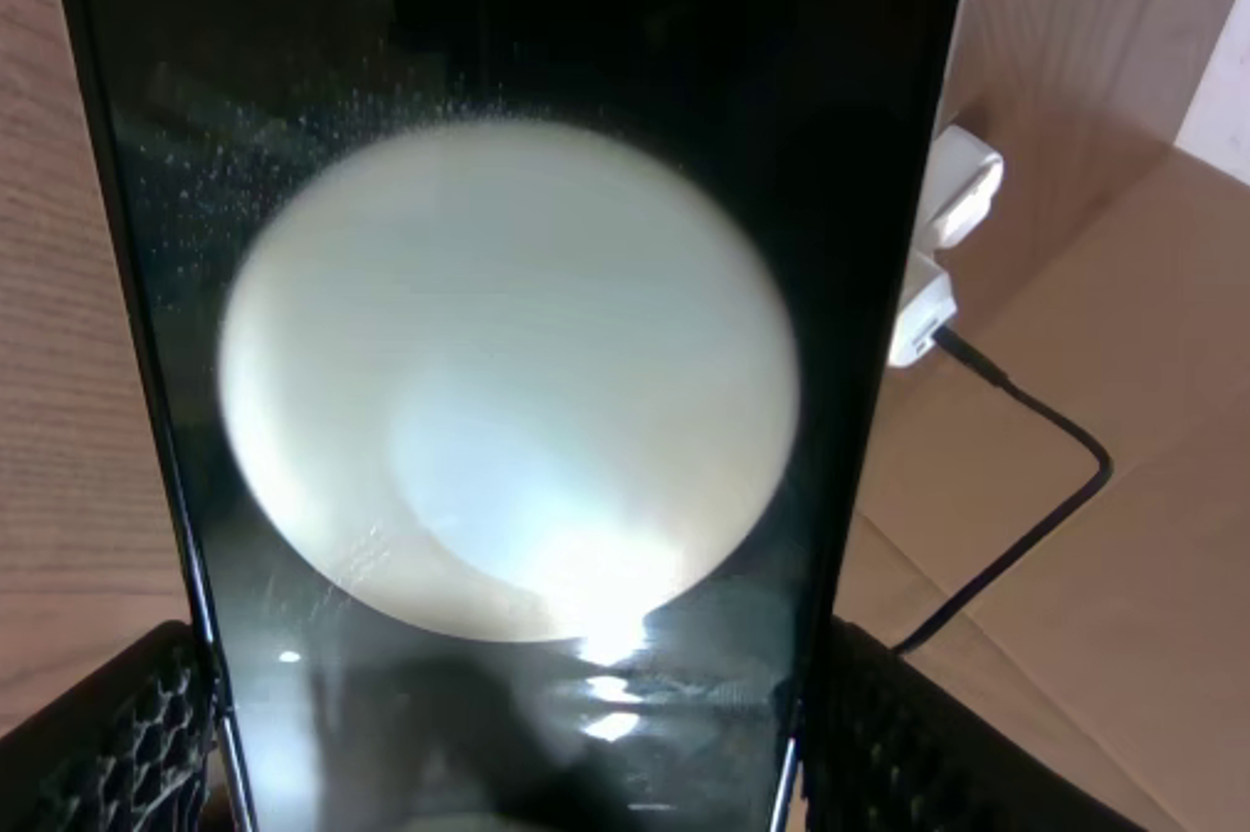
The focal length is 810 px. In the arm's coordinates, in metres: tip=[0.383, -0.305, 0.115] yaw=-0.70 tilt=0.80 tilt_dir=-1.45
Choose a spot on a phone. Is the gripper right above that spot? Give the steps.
Phone: at (747, 55)
Spot straight below the gripper: (506, 672)
Gap right in the picture ≈ 0.036 m
Gap up in the picture ≈ 0.060 m
Picture right, in the arm's axes = (cos(yaw), sin(yaw)) = (cos(-0.70), sin(-0.70)) = (0.765, -0.644)
Picture up, in the arm's axes = (-sin(yaw), cos(yaw)) = (0.644, 0.765)
Move = gap right × picture right + gap up × picture up = 0.036 × (0.765, -0.644) + 0.060 × (0.644, 0.765) = (0.066, 0.023) m
Goal = tip + move = (0.383, -0.305) + (0.066, 0.023) = (0.449, -0.282) m
Distance to move = √(0.066² + 0.023²) = 0.070 m
Lined up (within 0.02 m)? 0.070 ≥ 0.02, so no
